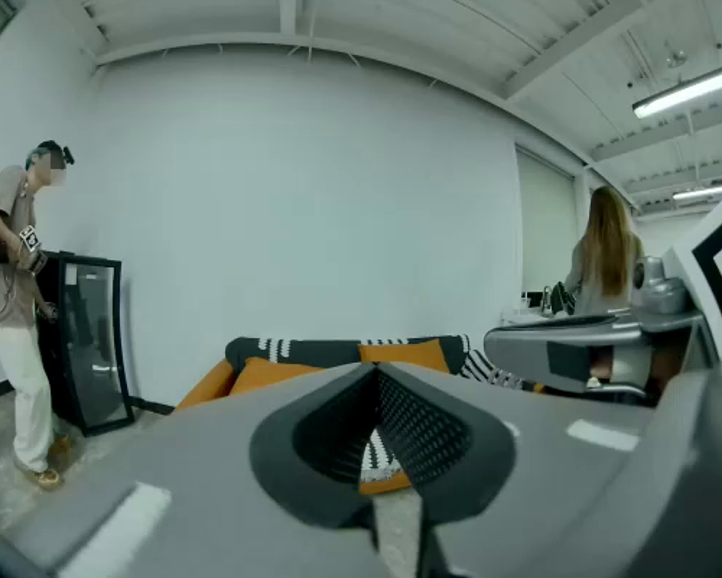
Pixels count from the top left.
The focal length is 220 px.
the spot at pixel column 331, row 217/the spot at pixel column 488, row 343 farther from lens - the spot at pixel column 331, row 217
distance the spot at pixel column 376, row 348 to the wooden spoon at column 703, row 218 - no wooden spoon visible
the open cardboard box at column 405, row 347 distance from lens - not in this picture
the spot at pixel column 260, row 72–the spot at pixel column 543, row 353 distance - 2.10m
spatial distance the spot at pixel column 468, row 250 to the seat at column 283, row 353 - 1.46m
